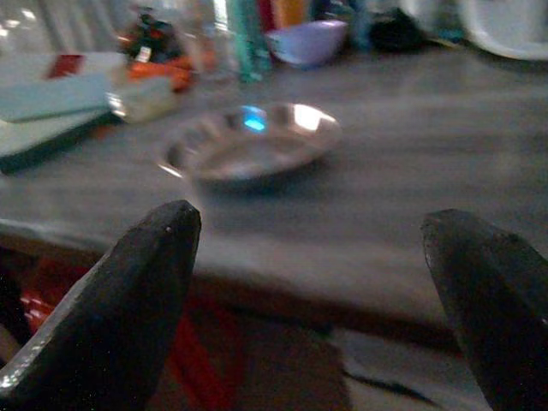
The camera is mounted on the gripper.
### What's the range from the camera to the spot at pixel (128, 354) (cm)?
6.2 centimeters.

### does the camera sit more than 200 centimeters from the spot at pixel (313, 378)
Nope.

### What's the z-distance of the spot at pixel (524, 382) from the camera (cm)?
6.3 centimeters.

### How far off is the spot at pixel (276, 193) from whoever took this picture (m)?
0.243 meters.

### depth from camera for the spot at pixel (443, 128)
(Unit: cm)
29.9 centimeters.

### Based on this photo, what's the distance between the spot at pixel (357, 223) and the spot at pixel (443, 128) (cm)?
15.6 centimeters.

